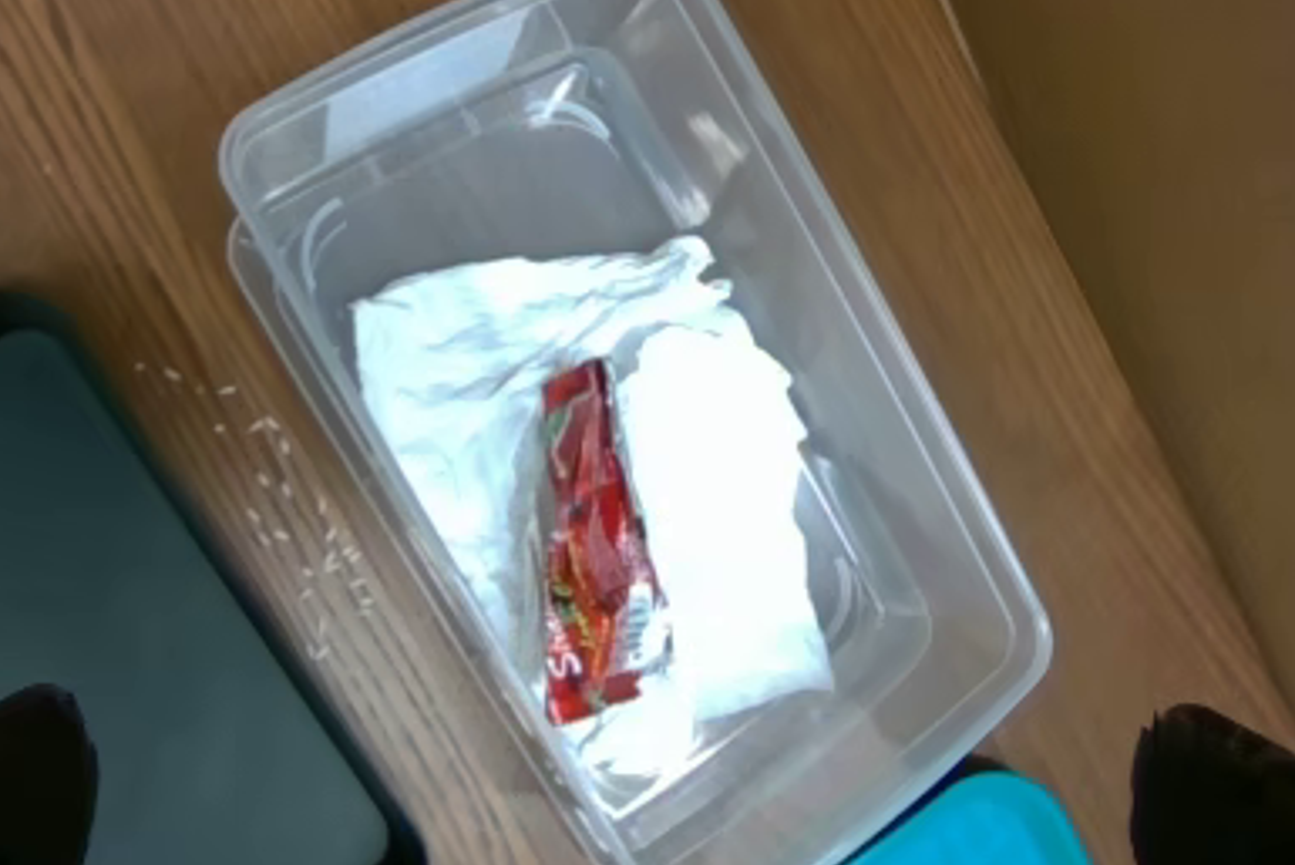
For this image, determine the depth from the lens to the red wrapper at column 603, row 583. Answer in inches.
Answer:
16.3 in
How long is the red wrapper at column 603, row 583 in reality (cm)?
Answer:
13.1 cm
